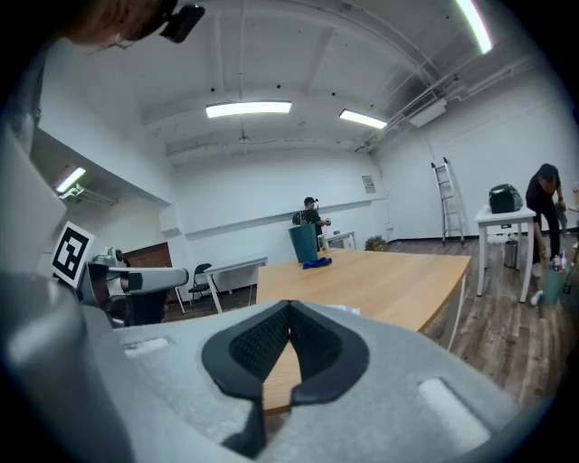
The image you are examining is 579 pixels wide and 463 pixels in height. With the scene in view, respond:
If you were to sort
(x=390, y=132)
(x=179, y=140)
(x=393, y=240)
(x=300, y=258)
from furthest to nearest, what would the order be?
(x=393, y=240)
(x=390, y=132)
(x=179, y=140)
(x=300, y=258)

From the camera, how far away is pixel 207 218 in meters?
2.559

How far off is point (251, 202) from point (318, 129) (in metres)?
2.348

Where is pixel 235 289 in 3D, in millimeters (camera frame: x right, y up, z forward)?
(-1226, -1256, 2738)

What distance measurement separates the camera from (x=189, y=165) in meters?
2.475

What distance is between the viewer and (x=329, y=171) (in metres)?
3.356

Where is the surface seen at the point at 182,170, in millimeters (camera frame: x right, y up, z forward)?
(-2462, 1401, 2430)

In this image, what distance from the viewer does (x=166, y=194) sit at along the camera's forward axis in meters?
2.034

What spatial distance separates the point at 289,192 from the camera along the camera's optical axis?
304.2 cm

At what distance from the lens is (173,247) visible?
7.504 feet

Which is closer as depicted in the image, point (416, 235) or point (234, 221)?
point (234, 221)

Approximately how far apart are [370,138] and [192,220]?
192.59 inches

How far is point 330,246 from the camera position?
3288 mm

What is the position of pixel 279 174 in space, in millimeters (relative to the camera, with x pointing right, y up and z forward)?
(-290, 1330, 2997)

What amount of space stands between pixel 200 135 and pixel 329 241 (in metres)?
3.445

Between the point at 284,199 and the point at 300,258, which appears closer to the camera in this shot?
the point at 300,258

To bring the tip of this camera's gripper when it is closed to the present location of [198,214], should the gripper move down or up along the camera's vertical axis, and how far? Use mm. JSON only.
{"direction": "up", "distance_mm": 424}

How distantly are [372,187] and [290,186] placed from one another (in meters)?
2.588

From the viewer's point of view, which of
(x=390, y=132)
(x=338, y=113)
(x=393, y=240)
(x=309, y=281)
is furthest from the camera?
(x=393, y=240)

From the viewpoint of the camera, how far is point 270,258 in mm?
2944

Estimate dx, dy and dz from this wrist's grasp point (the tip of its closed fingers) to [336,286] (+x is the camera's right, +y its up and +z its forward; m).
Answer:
(0.188, -0.162, 0.404)

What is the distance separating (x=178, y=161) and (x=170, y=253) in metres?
2.018

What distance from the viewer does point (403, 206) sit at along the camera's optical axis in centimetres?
329.9

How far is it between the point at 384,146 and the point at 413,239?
2.924 meters

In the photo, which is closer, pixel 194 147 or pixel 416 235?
pixel 194 147

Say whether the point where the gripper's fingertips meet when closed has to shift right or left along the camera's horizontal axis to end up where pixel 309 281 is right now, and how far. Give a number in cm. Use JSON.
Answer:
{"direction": "right", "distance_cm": 9.4}

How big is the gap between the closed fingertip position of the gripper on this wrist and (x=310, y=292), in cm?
45.0
